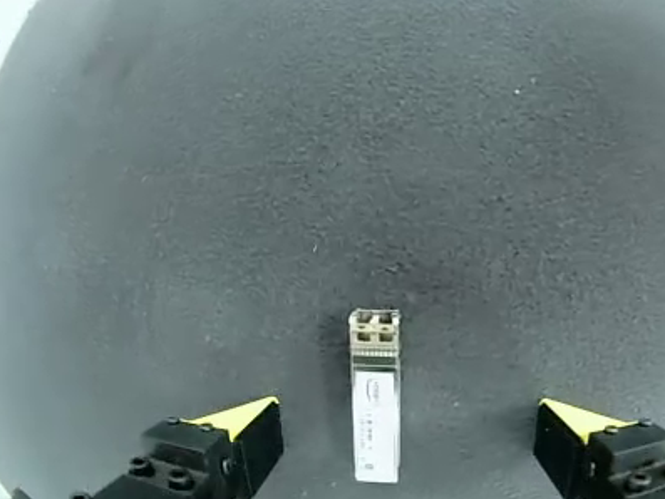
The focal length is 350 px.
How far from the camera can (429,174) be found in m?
0.10

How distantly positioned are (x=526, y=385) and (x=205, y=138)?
5.40 inches

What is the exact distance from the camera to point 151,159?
5.00 inches

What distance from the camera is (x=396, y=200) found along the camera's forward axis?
102mm

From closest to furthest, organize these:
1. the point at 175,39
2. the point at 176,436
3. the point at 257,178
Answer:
the point at 176,436
the point at 257,178
the point at 175,39

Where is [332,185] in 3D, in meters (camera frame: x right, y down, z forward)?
(0.000, -0.020, 0.107)

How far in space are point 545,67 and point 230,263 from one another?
12.6 centimetres

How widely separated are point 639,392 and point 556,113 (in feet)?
0.33

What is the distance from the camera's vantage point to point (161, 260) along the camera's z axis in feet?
0.40

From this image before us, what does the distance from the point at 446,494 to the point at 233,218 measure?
0.11m

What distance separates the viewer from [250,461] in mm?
83

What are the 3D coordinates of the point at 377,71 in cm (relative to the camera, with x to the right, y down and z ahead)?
(1.3, -6.1, 10.8)

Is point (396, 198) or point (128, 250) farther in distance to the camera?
point (128, 250)

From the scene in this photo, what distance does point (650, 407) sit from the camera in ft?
0.24

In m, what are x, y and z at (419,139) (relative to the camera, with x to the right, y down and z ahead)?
(0.026, -0.034, 0.102)

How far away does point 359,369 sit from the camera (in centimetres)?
9.5

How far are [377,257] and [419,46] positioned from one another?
0.247ft

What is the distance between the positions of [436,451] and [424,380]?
0.078ft

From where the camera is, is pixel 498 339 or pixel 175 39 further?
pixel 175 39

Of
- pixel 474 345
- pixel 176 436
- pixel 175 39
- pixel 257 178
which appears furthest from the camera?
pixel 175 39

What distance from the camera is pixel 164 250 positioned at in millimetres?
120

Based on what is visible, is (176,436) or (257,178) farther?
(257,178)

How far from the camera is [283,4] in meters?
0.12
